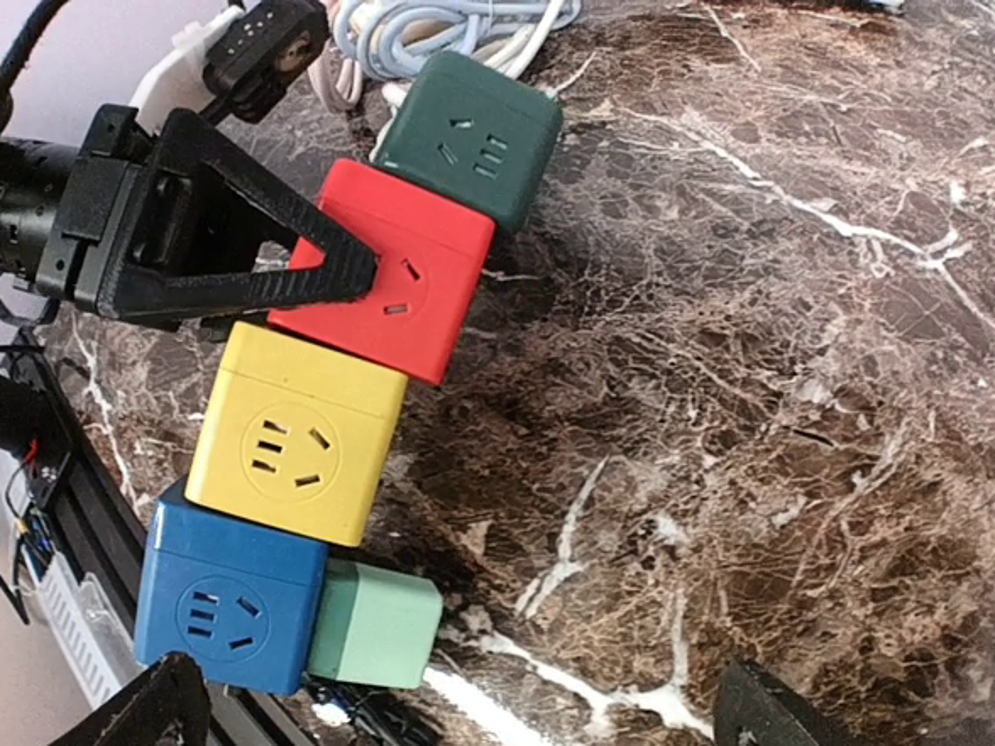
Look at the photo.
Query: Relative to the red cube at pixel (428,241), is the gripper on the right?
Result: Yes.
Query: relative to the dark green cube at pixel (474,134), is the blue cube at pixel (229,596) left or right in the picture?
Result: Left.
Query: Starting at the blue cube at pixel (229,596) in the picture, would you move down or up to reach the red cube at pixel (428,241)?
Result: Up.
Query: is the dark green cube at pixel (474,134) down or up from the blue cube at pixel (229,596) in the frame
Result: Up.
